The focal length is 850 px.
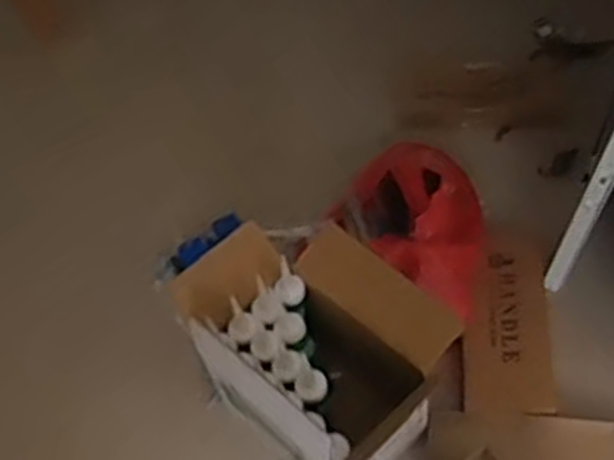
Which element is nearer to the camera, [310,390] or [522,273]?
[310,390]

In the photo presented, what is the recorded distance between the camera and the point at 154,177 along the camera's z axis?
1721 millimetres

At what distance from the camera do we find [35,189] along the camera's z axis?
1596 mm

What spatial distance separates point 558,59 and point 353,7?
2.930ft

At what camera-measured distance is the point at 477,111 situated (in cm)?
187.9

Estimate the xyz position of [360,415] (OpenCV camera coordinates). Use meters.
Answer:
(0.092, 0.320, 1.455)

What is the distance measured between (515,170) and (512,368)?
1.444 ft

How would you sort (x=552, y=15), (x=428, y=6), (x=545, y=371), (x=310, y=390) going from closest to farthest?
(x=310, y=390)
(x=545, y=371)
(x=552, y=15)
(x=428, y=6)

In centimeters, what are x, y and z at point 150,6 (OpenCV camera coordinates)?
(-48.1, -69.3, 271.7)

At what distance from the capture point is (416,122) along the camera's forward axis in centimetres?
178.9

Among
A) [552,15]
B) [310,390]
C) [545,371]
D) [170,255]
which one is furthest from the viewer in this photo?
[552,15]

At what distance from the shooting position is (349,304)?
136.3 cm

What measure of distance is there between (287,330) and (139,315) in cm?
37.2

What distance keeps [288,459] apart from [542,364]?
0.475 m

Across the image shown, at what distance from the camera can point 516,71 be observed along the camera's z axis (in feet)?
6.306

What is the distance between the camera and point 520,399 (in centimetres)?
144.2

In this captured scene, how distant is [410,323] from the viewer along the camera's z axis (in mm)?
1312

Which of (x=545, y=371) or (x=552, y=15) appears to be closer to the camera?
(x=545, y=371)

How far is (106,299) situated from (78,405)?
0.631ft

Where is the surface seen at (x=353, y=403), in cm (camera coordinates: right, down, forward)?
(8.1, 29.9, 145.6)

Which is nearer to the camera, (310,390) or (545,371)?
(310,390)

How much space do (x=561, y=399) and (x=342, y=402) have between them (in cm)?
38.2

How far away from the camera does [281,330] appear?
1.334 metres
